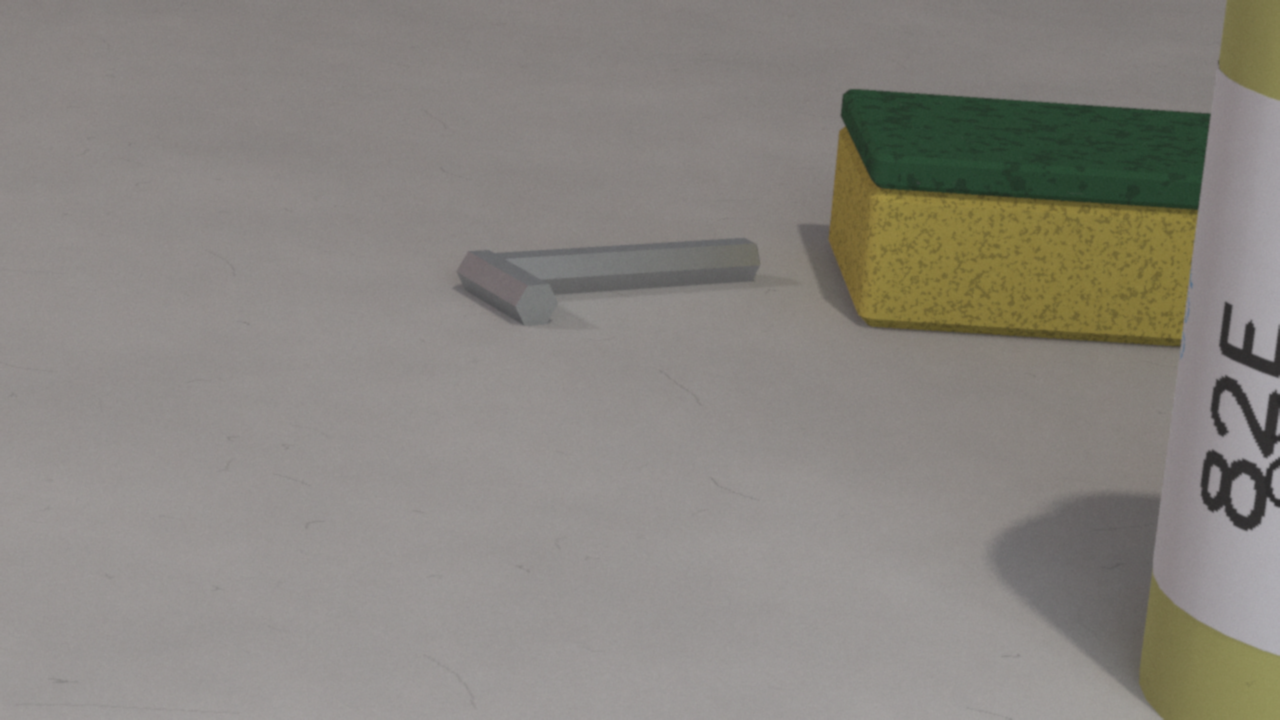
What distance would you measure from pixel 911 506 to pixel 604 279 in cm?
11.5

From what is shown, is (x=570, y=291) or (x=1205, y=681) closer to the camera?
(x=1205, y=681)

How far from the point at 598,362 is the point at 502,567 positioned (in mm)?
102

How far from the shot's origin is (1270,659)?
1.281ft

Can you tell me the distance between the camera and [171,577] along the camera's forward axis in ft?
1.403

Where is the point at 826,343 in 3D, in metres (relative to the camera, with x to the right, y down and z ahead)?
(0.032, -0.003, 0.560)

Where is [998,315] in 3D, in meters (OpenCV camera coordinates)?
(0.062, -0.008, 0.571)

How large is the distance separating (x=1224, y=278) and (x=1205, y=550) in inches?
1.31

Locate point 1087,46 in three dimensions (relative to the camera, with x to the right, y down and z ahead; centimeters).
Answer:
(11.6, -8.2, 85.3)

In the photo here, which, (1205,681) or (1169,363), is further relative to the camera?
(1169,363)

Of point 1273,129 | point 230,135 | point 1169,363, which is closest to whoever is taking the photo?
point 1273,129

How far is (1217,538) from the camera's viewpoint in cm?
39.5

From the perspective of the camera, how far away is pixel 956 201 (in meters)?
0.566

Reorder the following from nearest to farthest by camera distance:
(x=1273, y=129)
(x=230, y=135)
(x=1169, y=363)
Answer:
(x=1273, y=129)
(x=1169, y=363)
(x=230, y=135)

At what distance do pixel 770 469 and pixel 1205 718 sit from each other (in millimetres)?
108

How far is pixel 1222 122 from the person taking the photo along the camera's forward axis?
1.285 ft

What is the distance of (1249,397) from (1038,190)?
180mm

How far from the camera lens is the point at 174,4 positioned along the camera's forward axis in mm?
809

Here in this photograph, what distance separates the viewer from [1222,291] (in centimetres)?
39.1

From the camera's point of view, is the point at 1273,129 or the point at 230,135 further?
the point at 230,135

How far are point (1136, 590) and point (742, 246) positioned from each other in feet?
0.519

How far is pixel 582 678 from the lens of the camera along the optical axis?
405 mm

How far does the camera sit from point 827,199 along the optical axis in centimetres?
66.3
